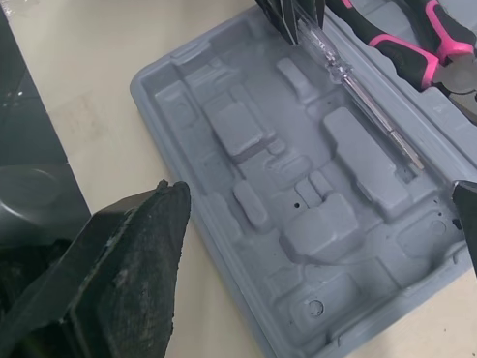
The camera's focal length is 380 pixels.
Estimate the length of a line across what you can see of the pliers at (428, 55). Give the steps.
Real size ~ 4.6 cm
Endpoints: (405, 79), (460, 24)
Size in the image = sqrt((460 - 405)**2 + (79 - 24)**2) = 78 px
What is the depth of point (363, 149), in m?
0.20
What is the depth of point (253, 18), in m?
0.24
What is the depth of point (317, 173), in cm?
19.9
